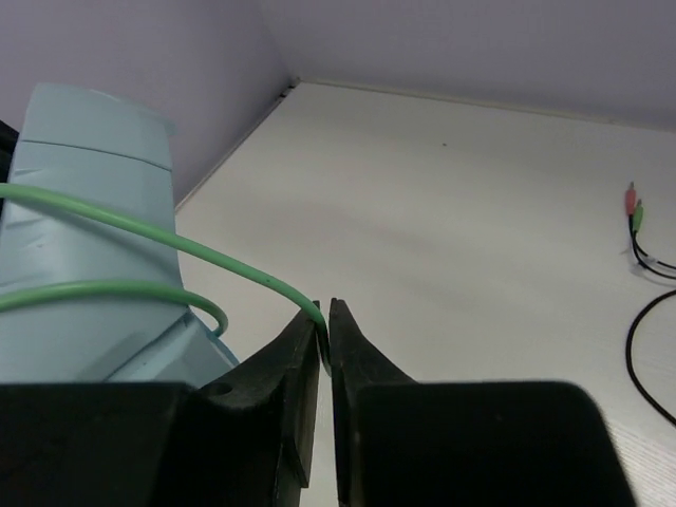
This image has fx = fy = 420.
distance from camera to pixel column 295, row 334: 11 cm
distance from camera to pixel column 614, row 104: 54 cm
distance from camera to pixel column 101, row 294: 9 cm
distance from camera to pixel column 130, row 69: 66 cm
